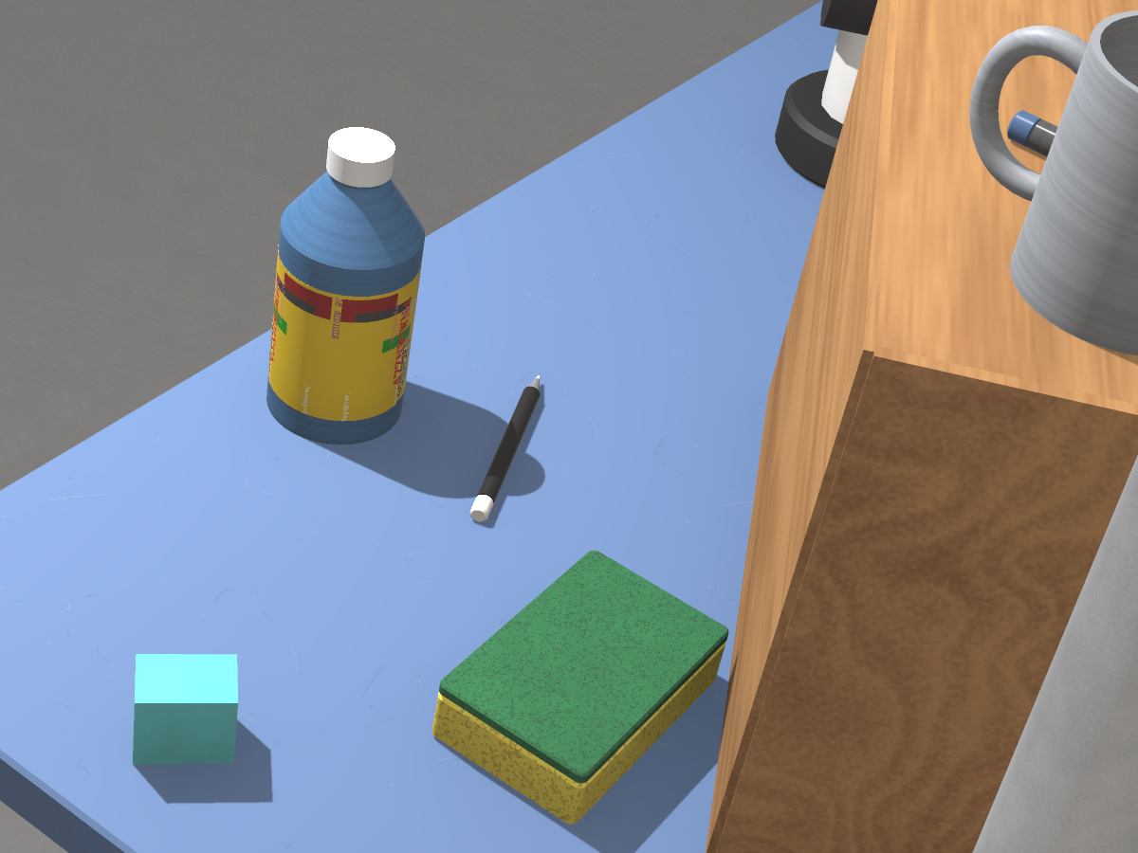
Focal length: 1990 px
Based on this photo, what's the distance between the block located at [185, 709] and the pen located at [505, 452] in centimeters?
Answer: 24.3 cm
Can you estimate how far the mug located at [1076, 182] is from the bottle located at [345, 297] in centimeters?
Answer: 37.4 cm
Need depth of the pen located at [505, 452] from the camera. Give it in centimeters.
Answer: 96.4 cm
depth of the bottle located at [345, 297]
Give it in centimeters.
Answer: 90.7 cm
